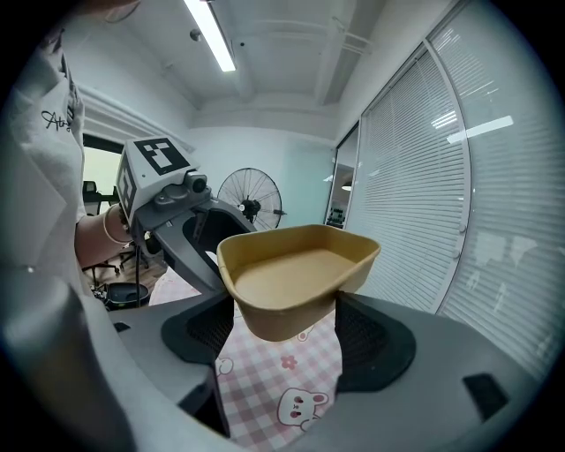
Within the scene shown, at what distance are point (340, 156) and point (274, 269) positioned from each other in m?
2.55

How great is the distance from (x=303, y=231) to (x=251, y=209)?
1233 mm

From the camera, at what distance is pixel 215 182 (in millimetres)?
2218

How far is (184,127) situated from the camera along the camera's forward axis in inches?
78.89

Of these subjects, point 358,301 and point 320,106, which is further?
point 320,106

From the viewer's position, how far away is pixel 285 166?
2.15 metres

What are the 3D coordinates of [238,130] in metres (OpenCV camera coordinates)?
(-0.863, -1.816, 2.092)

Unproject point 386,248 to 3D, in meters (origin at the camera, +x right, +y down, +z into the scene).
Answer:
(0.653, 0.137, 0.734)

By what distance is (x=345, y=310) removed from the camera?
0.225 ft

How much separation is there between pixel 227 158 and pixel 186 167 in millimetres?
2518

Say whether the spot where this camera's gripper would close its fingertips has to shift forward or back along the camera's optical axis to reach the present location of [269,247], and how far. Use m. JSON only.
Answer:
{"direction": "forward", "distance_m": 0.036}

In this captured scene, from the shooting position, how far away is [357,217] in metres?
1.16

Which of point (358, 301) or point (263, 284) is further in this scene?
point (263, 284)

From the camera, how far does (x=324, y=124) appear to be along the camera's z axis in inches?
80.54

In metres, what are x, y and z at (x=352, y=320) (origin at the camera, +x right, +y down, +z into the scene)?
(0.039, 0.054, 0.062)

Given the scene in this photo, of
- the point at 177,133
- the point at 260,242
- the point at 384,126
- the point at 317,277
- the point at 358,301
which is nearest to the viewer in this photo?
the point at 358,301

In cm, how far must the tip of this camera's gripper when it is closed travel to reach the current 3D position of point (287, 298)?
2.6

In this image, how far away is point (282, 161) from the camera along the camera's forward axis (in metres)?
2.14

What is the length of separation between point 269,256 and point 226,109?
3.31 m

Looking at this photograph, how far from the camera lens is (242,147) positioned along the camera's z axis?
2128mm

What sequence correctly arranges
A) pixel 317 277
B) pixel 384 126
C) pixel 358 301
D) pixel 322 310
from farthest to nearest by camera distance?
pixel 384 126
pixel 317 277
pixel 322 310
pixel 358 301

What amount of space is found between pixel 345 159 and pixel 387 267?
2.11 m

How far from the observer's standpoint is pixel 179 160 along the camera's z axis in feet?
0.43

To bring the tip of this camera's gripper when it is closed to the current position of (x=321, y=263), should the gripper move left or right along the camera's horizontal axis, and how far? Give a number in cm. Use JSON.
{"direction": "right", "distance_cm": 4.7}

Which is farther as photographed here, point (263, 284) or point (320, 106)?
point (320, 106)

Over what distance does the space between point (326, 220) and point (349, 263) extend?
221.1 cm

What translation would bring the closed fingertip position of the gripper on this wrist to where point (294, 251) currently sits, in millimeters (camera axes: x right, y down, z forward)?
(18, -25, 47)
